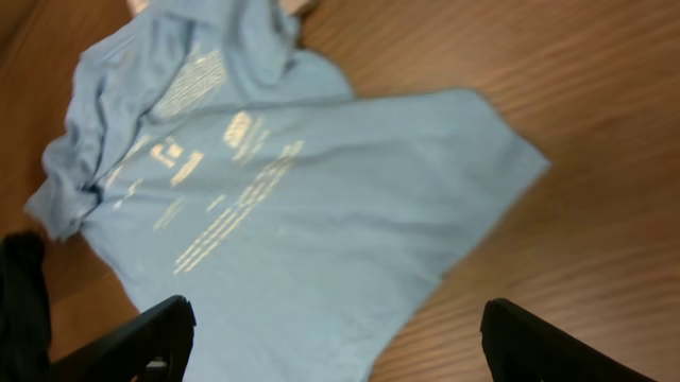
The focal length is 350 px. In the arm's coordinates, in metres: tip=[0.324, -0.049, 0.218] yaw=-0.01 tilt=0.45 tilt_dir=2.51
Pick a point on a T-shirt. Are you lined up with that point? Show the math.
T-shirt: at (299, 191)
Going straight down, the gripper lands at: (433, 187)
Offset right in the picture ≈ -0.134 m
Offset up in the picture ≈ -0.013 m
Picture right, in the arm's axes = (cos(yaw), sin(yaw)) = (cos(-0.01), sin(-0.01)) = (1.000, -0.010)
Picture up, in the arm's axes = (-sin(yaw), cos(yaw)) = (0.010, 1.000)
Move = offset right * picture right + offset up * picture up = -0.134 * (1.000, -0.010) + (-0.013) * (0.010, 1.000) = (-0.134, -0.012) m
Target = tip + move = (0.324, -0.049) + (-0.134, -0.012) = (0.190, -0.061) m
Distance to move = sqrt((-0.134)^2 + (-0.012)^2) = 0.135 m
Lined up (within 0.02 m)? 0.135 >= 0.02, so no
